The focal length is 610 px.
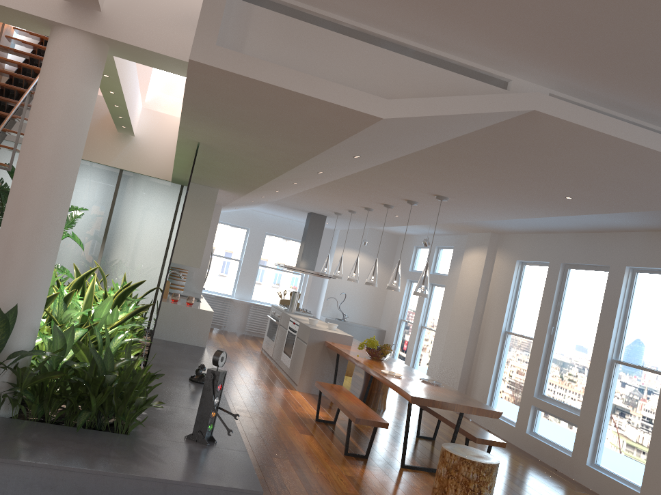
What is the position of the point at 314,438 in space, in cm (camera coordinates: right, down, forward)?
(-16, 181, 574)

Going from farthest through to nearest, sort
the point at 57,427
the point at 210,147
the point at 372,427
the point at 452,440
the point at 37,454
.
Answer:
the point at 372,427 > the point at 452,440 > the point at 210,147 > the point at 57,427 > the point at 37,454

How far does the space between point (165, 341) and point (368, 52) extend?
5121 mm

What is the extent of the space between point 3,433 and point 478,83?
2981 millimetres

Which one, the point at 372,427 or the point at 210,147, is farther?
the point at 372,427

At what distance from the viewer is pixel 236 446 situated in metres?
3.74

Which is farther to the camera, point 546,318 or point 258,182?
point 546,318

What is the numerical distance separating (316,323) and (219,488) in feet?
17.5

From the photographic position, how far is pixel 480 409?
5256 mm

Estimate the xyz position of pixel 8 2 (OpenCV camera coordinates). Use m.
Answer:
(-1.77, -1.35, 3.32)

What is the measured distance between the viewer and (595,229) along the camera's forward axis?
683 centimetres

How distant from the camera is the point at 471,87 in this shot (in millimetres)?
2985

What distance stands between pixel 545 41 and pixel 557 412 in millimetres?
5404

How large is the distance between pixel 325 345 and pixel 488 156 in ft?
14.7

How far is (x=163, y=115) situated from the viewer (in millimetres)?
7671

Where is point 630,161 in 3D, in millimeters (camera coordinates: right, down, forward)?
(1682, -483, 3407)

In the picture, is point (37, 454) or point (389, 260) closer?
point (37, 454)

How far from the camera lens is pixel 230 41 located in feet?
8.76

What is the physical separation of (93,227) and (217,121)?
463 cm

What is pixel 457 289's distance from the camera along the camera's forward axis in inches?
378

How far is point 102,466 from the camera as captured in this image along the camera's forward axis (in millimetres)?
2957

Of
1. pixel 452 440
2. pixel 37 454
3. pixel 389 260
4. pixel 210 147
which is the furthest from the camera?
pixel 389 260

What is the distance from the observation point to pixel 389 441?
248 inches
